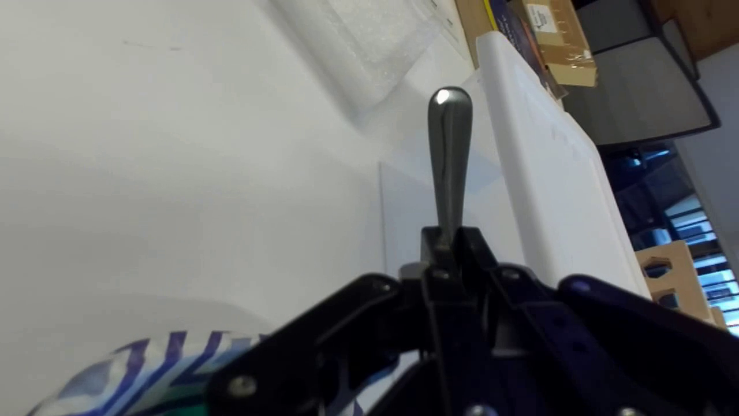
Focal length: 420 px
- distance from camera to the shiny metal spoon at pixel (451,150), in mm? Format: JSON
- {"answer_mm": 173}
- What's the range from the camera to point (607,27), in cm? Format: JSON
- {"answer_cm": 166.9}
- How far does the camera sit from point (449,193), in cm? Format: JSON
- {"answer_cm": 17.4}
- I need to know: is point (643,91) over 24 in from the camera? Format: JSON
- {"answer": true}
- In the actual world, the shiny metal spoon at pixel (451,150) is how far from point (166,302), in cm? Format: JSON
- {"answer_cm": 13.7}
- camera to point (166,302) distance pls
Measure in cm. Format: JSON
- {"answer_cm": 18.3}
